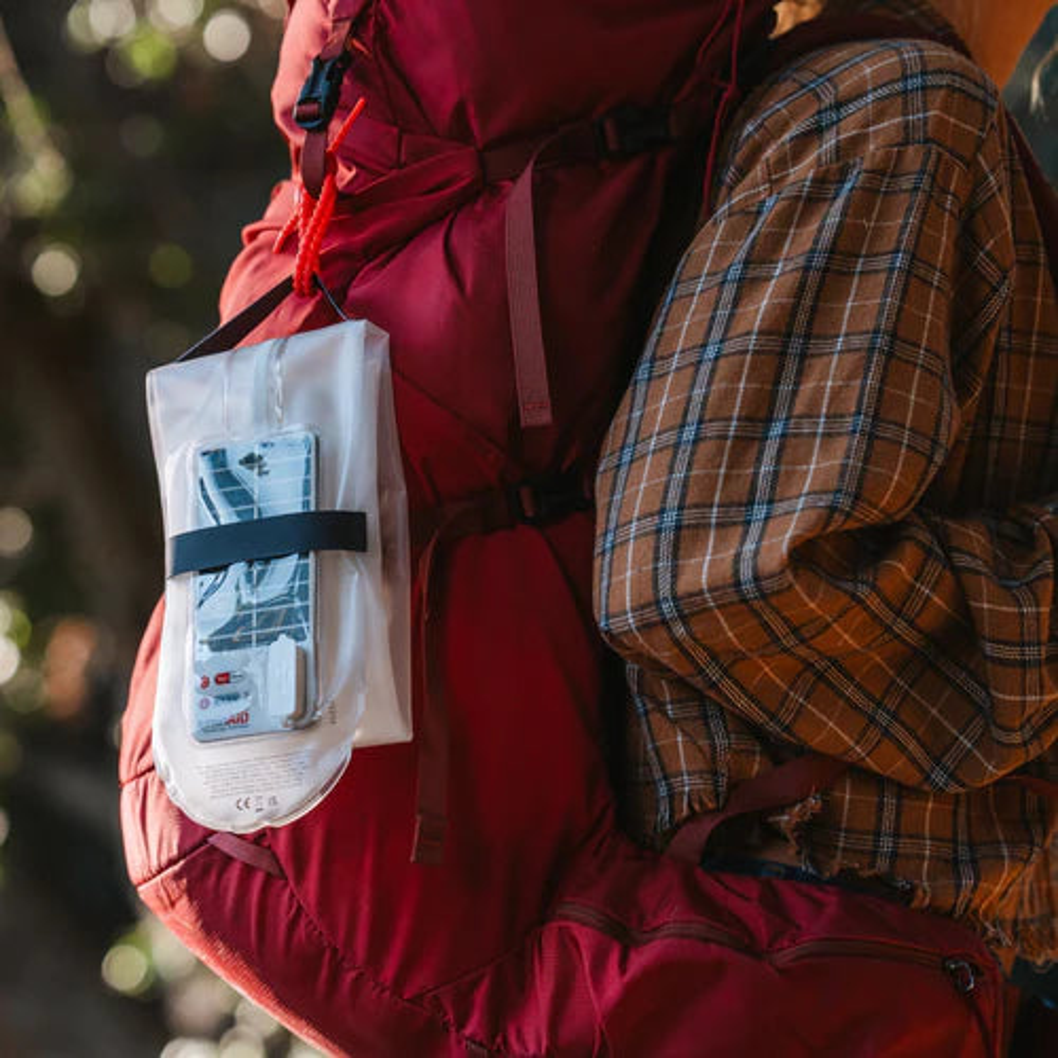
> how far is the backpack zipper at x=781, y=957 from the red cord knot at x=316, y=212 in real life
0.427 m.
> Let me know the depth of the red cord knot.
0.997 m.
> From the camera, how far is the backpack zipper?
0.922 m.
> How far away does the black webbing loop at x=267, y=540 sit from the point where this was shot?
0.928 m.
